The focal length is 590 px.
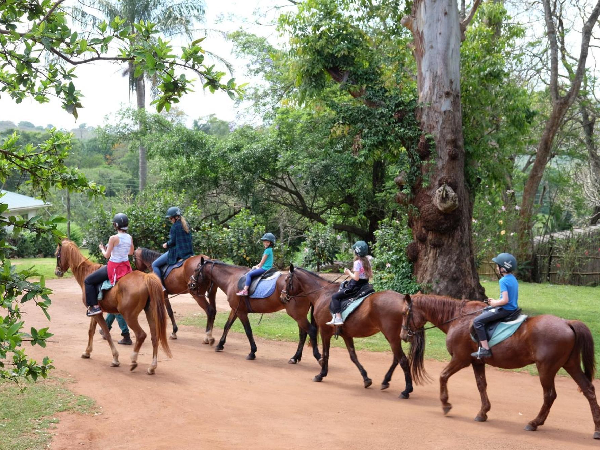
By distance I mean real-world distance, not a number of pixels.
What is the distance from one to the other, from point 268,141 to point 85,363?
14.4 metres

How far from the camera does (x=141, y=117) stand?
81.5 ft

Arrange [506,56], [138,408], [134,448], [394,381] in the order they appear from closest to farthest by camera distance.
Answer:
[134,448]
[138,408]
[394,381]
[506,56]

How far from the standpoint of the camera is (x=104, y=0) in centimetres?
3420

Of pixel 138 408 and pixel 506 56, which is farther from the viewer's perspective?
pixel 506 56

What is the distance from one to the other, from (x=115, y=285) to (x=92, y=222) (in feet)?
27.6

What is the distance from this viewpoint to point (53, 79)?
15.7 feet

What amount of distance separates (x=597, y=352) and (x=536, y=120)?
20609 mm

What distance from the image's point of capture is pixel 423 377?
382 inches

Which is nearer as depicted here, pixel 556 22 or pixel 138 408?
pixel 138 408

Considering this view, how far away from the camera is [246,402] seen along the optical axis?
318 inches

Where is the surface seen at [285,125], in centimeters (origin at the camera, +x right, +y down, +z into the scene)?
(-59, -391, 2309)

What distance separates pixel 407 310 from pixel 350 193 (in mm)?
15058

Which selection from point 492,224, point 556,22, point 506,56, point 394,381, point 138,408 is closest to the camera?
point 138,408

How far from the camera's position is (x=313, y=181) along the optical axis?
869 inches

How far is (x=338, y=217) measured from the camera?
2476 cm

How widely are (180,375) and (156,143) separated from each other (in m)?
15.7

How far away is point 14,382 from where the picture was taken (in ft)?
27.4

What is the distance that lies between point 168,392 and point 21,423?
208 cm

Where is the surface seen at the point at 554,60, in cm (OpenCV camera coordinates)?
(941, -608, 2184)

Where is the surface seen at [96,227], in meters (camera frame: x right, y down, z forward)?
(-6.06, 0.06, 17.30)

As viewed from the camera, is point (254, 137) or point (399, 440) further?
point (254, 137)

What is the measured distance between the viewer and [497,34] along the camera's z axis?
21359 millimetres
